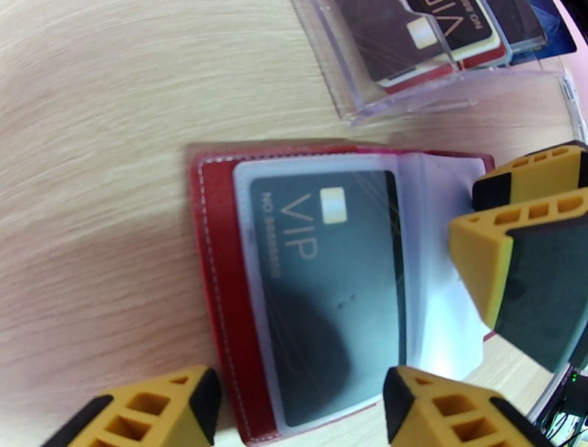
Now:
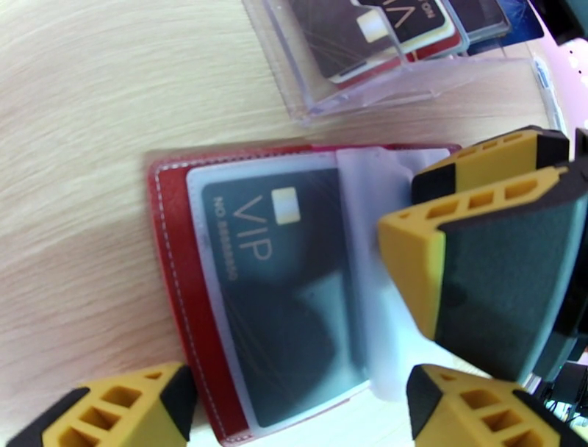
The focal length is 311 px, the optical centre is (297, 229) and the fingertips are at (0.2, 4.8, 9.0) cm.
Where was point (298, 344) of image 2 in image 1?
[338, 344]
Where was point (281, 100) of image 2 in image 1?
[331, 100]
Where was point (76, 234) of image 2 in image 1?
[116, 224]
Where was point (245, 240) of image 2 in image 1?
[292, 237]
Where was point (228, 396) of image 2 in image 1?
[258, 395]
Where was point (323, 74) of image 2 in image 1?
[372, 77]
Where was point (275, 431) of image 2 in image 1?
[303, 432]
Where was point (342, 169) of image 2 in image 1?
[394, 172]
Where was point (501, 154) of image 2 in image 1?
[550, 167]
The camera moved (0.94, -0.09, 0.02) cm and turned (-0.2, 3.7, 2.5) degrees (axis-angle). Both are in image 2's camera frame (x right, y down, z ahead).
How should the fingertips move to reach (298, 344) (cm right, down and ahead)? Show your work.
Same point in image 1: (338, 344)
Lens distortion: too large to triangulate
Estimated depth ≈ 10.2 cm
Right of the camera ≈ 0.0 cm
Down from the camera ≈ 4.0 cm
Offset = (right, down, depth) − fingertips = (0.0, 4.0, 10.2) − (0.2, 4.8, 9.0) = (-0.2, -0.8, 1.2) cm
If I closed now, would that point be between the fingertips? maybe
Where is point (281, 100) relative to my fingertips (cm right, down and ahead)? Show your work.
Same point in image 1: (331, 100)
Lens distortion: too large to triangulate
Estimated depth ≈ 11.0 cm
Right of the camera ≈ -0.6 cm
Down from the camera ≈ -4.9 cm
Offset = (right, down, depth) − fingertips = (-0.6, -4.9, 11.0) − (0.2, 4.8, 9.0) = (-0.8, -9.7, 2.0) cm
If I closed now, would that point be between the fingertips? no
